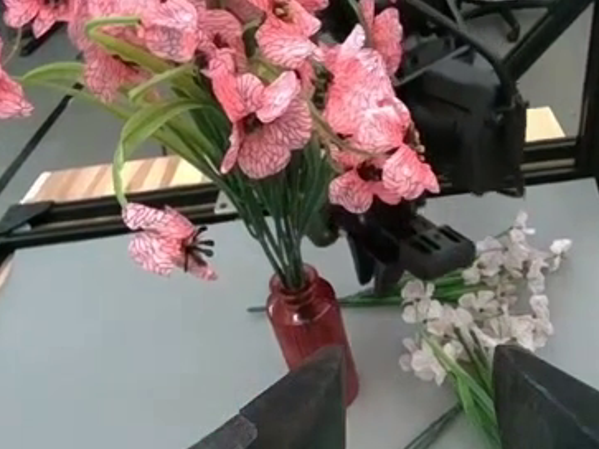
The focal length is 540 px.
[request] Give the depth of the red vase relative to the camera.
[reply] 14.8 inches.
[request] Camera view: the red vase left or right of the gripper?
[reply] Left.
